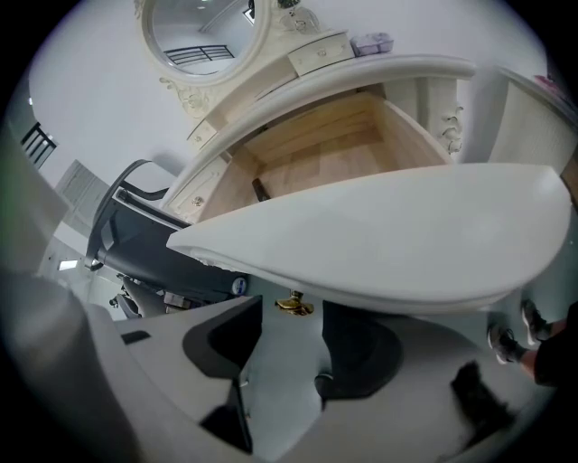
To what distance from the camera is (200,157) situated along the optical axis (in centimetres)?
26.0

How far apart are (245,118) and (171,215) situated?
0.78m

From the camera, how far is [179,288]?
0.65 meters

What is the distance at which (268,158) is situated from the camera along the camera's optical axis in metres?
0.31

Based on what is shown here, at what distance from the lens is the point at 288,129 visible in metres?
0.23

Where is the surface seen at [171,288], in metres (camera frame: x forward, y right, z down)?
(0.623, -0.719, 0.333)

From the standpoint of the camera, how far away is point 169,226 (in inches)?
24.48

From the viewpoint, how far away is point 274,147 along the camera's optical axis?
275 mm

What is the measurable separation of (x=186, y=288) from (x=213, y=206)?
781 millimetres

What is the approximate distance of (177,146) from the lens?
2.001ft

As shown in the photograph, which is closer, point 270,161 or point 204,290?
point 270,161

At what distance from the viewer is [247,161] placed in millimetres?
301

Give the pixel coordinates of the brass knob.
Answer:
(293, 307)

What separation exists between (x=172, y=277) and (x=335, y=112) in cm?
98.6

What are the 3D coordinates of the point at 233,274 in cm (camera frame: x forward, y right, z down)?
(94.6, -43.1, 30.7)

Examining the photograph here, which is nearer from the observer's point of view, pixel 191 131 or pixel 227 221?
pixel 227 221

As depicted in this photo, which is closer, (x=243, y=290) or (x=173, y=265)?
(x=173, y=265)

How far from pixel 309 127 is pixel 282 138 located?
0.06 m
